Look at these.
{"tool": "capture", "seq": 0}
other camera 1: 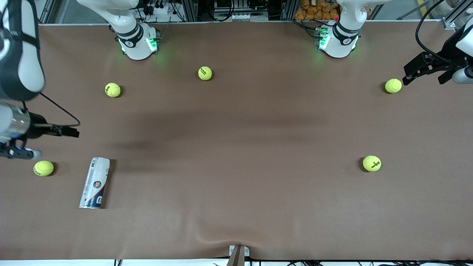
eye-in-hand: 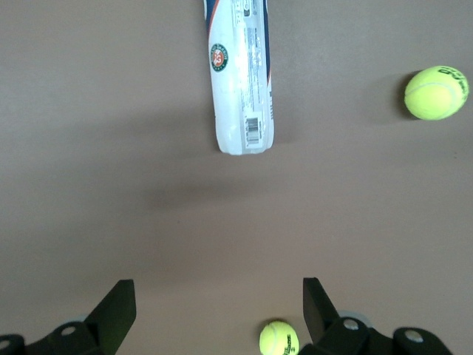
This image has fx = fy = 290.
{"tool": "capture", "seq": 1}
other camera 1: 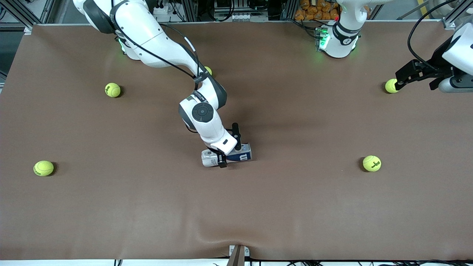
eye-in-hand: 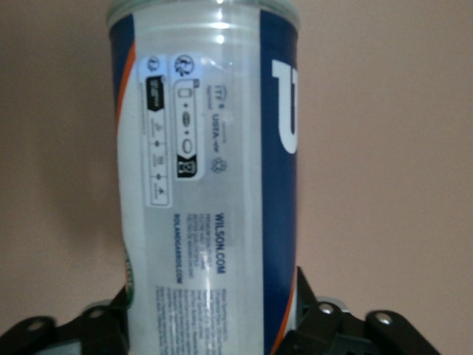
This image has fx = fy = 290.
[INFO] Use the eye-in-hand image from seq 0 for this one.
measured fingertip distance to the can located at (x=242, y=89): 0.235 m
